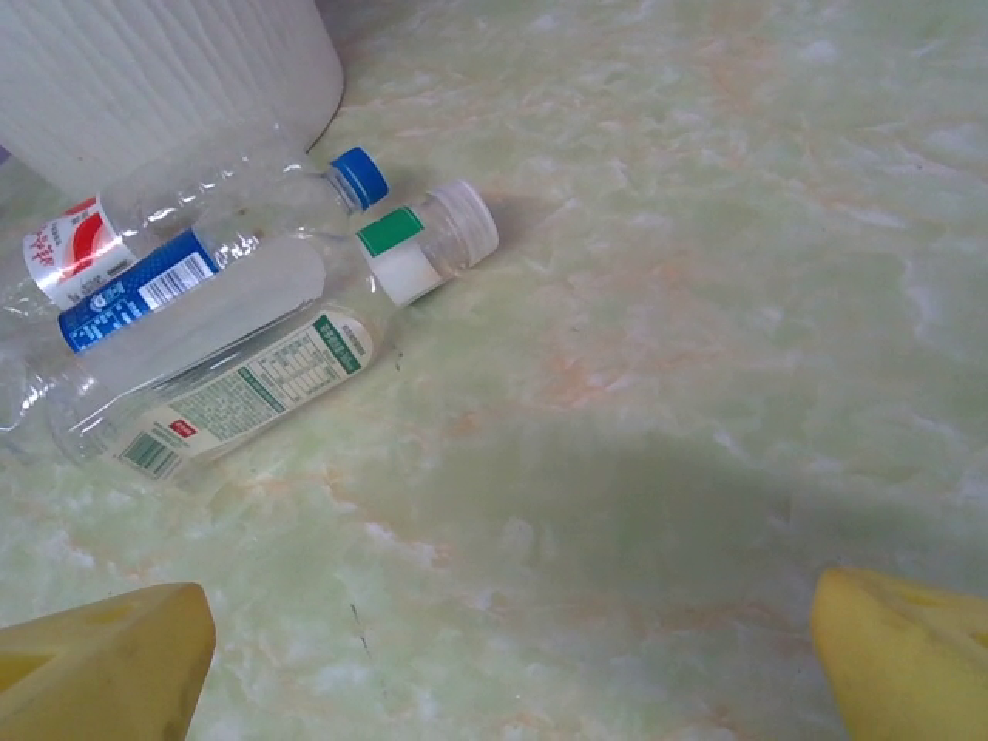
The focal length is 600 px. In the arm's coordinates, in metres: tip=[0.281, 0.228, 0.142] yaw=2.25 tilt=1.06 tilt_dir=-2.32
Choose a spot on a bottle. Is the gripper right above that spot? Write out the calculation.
Bottle: pixel (165, 425)
Spot straight below the gripper: (612, 700)
Offset right in the picture ≈ -0.168 m
Offset up in the picture ≈ 0.105 m
Picture right, in the arm's axes = (cos(yaw), sin(yaw)) = (cos(2.25), sin(2.25)) = (-0.628, 0.778)
Picture up, in the arm's axes = (-sin(yaw), cos(yaw)) = (-0.778, -0.628)
Move = offset right × picture right + offset up × picture up = -0.168 × (-0.628, 0.778) + 0.105 × (-0.778, -0.628) = (0.024, -0.197) m
New position = tip + move = (0.281, 0.228) + (0.024, -0.197) = (0.305, 0.031) m
Distance to move = √(0.024² + (-0.197)²) = 0.198 m
Lined up (within 0.02 m)? 0.198 ≥ 0.02, so no
